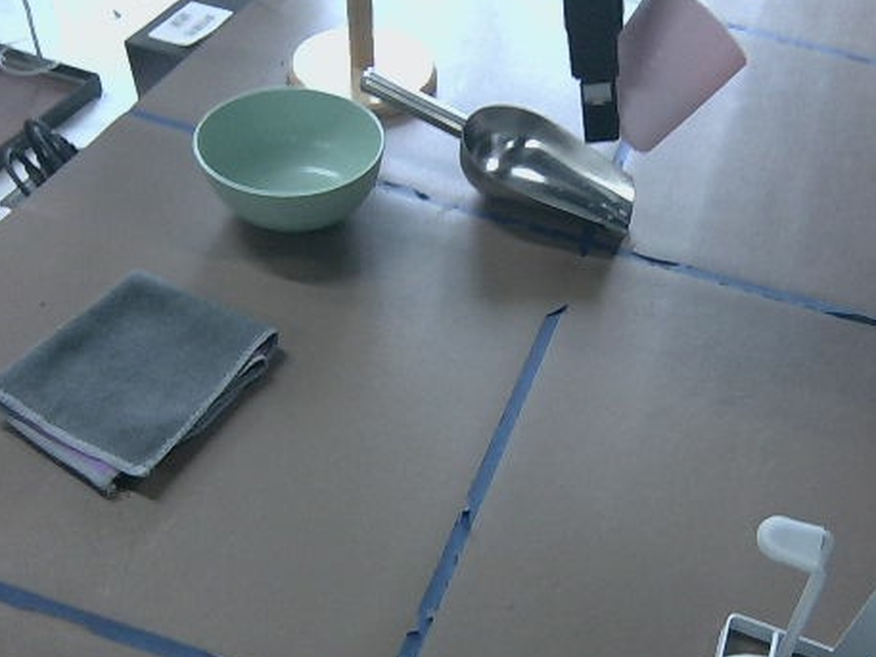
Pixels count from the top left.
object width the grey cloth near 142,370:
0.155m
